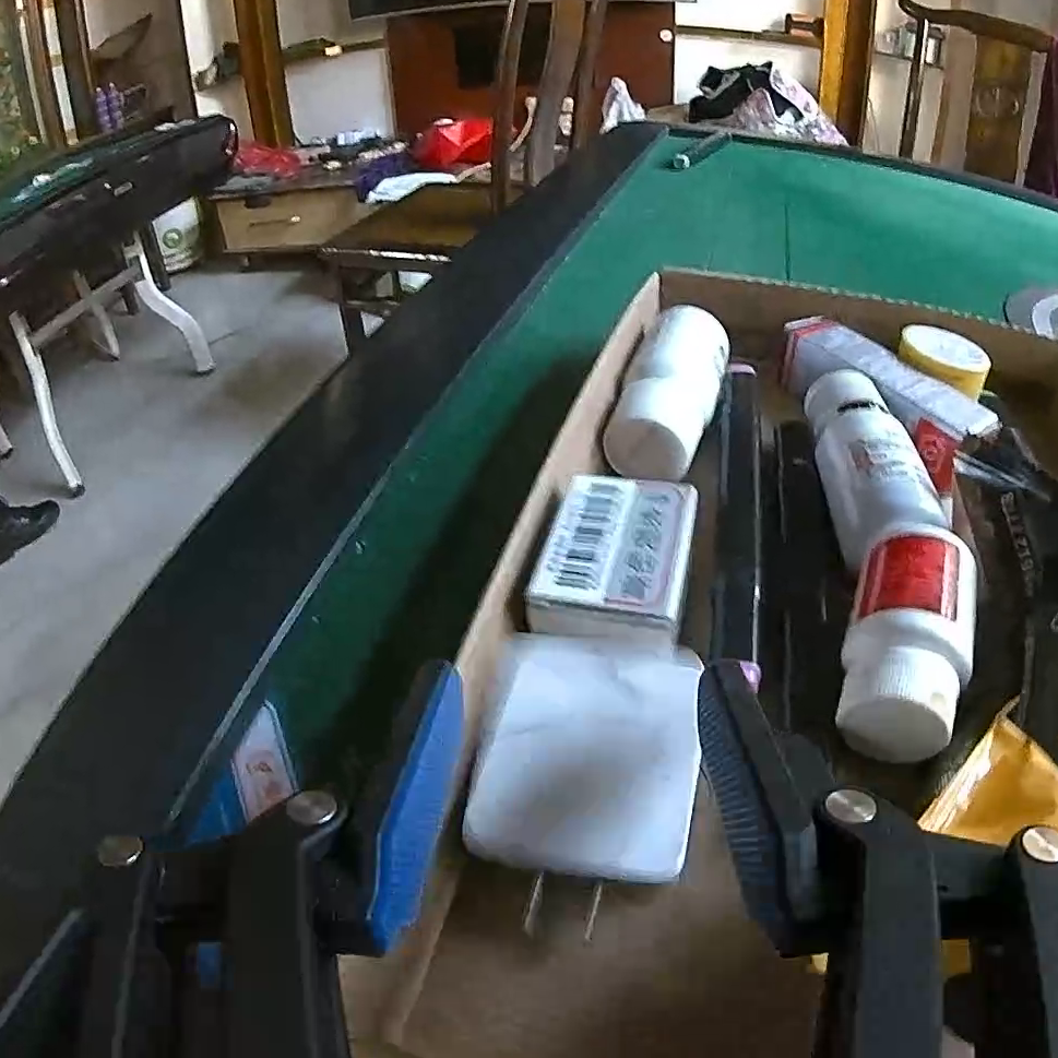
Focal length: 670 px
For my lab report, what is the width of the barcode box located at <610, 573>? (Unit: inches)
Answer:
1.4 in
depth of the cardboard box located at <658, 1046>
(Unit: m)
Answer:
0.103 m
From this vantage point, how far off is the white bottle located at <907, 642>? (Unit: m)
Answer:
0.136 m
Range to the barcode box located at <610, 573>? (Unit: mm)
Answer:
154 mm
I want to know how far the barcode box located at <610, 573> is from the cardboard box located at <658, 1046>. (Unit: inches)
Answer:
4.2 in
